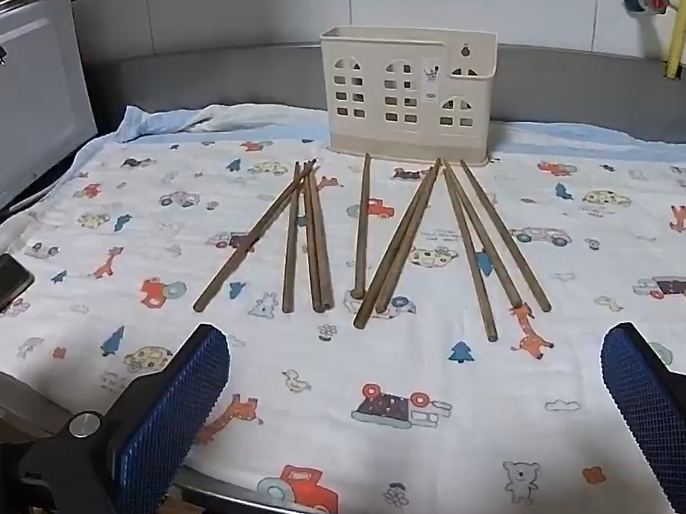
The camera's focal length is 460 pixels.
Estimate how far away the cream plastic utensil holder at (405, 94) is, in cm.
52.7
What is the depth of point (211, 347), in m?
0.094
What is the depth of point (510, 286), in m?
0.345
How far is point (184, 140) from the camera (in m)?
0.602
